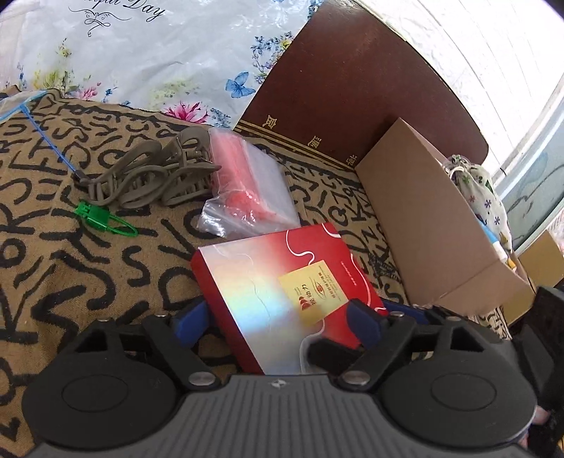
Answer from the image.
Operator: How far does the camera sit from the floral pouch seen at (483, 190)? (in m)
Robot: 0.251 m, roughly.
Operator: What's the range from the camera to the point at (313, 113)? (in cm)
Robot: Looks like 33.1 cm.
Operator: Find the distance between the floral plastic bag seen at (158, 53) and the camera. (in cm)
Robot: It's 22.5 cm away.
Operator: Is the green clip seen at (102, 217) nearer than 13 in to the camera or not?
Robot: Yes.
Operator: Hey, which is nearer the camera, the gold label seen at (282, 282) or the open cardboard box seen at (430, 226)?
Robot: Going with the gold label.
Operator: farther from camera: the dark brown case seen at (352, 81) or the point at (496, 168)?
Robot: That would be the point at (496, 168).
